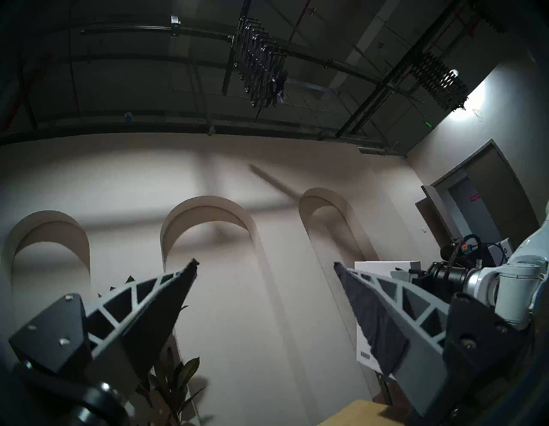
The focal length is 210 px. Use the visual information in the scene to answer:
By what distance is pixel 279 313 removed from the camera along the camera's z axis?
163.7 cm

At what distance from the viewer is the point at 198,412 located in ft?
3.852

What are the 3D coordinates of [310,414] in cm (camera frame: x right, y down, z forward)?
(32.0, 157.9, 135.0)

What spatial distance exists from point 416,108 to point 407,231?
4109mm

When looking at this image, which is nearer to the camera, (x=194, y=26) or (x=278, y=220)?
(x=278, y=220)

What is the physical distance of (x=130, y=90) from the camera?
3004 millimetres

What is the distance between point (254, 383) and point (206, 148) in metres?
2.115

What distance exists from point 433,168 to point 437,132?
704 millimetres

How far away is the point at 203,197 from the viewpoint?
6.070 ft

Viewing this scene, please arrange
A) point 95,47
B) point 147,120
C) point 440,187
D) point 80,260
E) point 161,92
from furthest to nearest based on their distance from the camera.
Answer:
point 440,187 → point 161,92 → point 95,47 → point 147,120 → point 80,260

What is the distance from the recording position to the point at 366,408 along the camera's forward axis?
530mm

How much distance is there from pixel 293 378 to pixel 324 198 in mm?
1919

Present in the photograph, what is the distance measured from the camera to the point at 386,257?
2.257 meters

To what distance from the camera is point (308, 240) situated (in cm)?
199.5

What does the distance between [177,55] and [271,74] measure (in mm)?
2820

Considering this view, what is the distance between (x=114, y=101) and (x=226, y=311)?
12.294ft

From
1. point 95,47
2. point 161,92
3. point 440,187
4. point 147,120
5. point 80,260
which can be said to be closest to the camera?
point 80,260

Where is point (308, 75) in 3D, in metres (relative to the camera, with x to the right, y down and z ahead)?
(0.797, -2.789, 4.021)

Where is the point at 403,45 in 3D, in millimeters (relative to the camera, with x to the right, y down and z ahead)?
(3281, -4066, 4180)

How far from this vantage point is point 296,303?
1.639m

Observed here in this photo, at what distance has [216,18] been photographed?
2398mm

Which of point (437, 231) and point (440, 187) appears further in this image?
point (440, 187)

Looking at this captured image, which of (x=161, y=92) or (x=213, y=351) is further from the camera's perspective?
(x=161, y=92)
